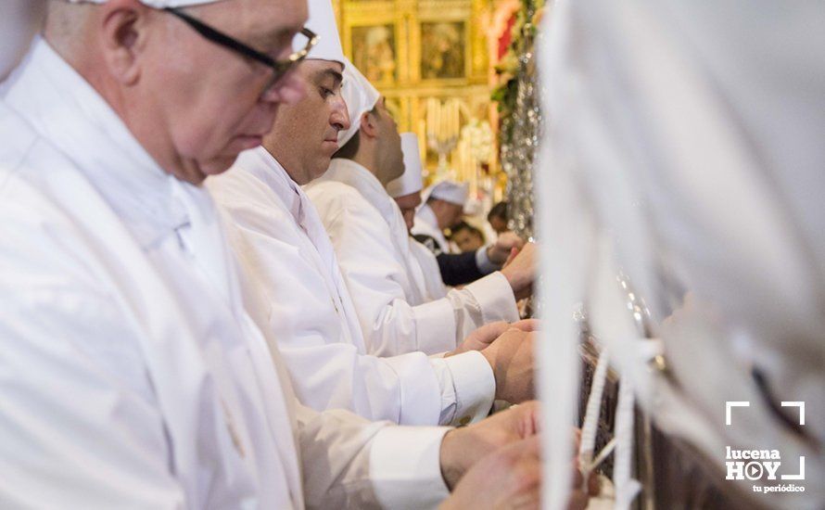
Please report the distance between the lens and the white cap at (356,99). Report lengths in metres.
Roughly 2.554 metres.
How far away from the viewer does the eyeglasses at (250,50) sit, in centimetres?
I'd say 129.0 centimetres.
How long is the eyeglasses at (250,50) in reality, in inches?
Roughly 5.8 inches at its longest.
